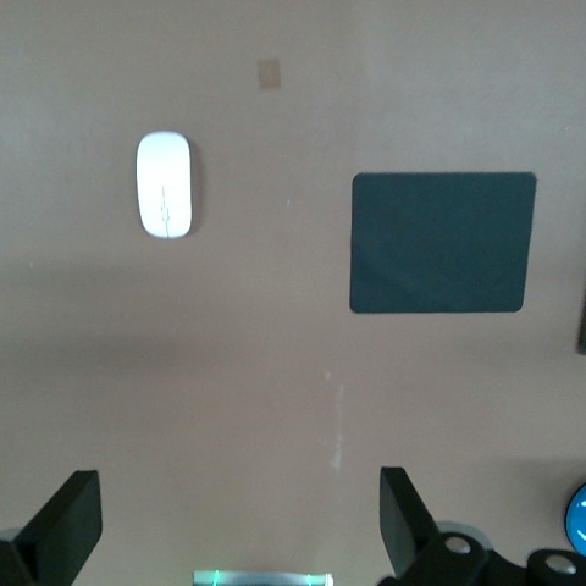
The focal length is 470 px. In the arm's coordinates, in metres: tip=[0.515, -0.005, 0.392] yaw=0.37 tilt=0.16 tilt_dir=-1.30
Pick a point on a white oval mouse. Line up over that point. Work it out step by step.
White oval mouse: pixel (164, 149)
Going straight down, the gripper lands at: (268, 267)
Offset right in the picture: about -0.110 m
Offset up in the picture: about 0.134 m
Picture right, in the arm's axes = (cos(yaw), sin(yaw)) = (cos(0.37), sin(0.37)) = (0.932, 0.362)
Picture up, in the arm's axes = (-sin(yaw), cos(yaw)) = (-0.362, 0.932)
Move = offset right * picture right + offset up * picture up = -0.110 * (0.932, 0.362) + 0.134 * (-0.362, 0.932) = (-0.151, 0.085) m
Target = tip + move = (0.515, -0.005) + (-0.151, 0.085) = (0.364, 0.080) m
Length of the move = sqrt((-0.151)^2 + 0.085^2) = 0.173 m
Lined up before moving (within 0.02 m)? 0.173 >= 0.02, so no
